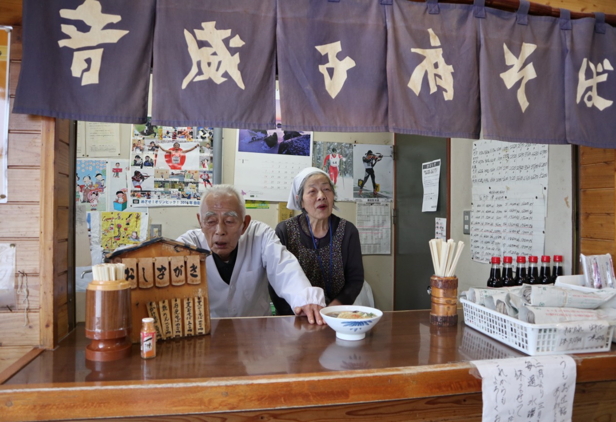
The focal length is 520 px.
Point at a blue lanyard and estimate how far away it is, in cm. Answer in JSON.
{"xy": [318, 256], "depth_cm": 230.8}
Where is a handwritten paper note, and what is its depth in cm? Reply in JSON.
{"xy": [507, 199], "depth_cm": 225.0}
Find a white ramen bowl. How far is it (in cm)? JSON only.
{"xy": [350, 324], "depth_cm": 150.3}
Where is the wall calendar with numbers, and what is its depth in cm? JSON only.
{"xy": [270, 162], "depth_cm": 302.5}
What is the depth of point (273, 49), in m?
1.579
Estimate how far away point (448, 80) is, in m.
1.671
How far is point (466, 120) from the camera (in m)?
1.686
